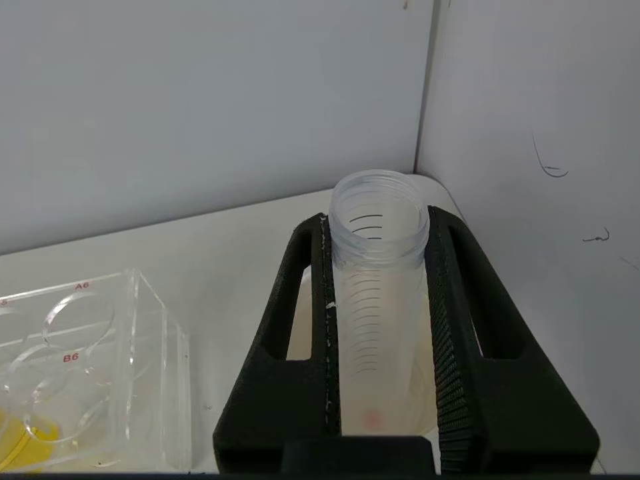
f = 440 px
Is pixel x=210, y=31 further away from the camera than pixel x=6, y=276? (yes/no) no
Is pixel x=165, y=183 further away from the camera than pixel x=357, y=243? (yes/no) yes
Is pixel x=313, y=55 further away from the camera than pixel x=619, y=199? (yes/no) yes
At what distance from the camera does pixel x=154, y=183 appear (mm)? about 313 millimeters
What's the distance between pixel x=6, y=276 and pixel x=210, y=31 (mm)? about 216 millimeters
